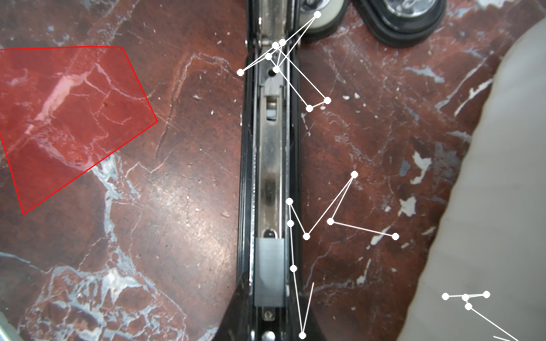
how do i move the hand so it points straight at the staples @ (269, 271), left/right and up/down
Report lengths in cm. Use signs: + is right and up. 0.3, 1.8
